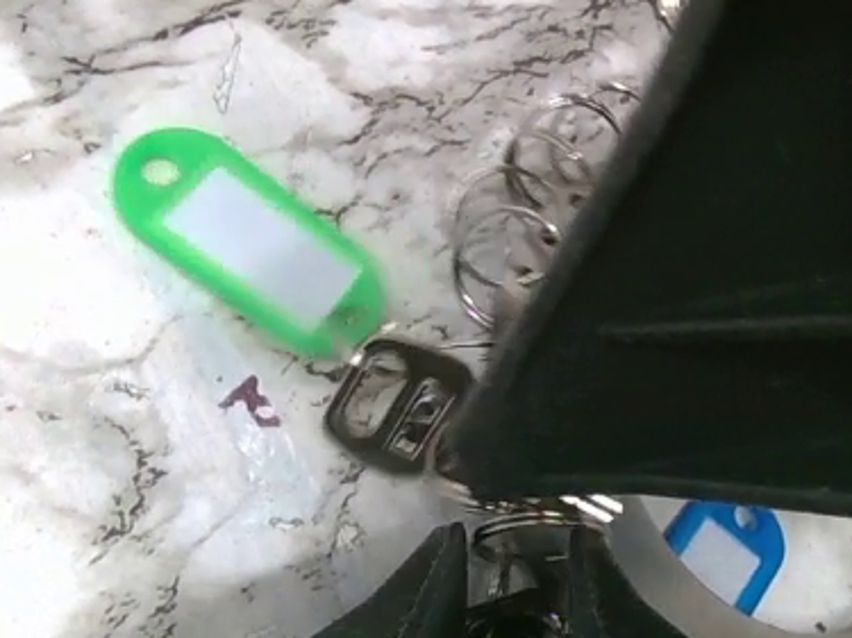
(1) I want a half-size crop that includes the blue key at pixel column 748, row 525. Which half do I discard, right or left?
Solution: left
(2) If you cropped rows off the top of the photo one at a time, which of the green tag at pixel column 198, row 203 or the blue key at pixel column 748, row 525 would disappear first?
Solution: the green tag
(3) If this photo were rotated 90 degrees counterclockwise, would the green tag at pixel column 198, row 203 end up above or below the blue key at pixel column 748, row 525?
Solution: below
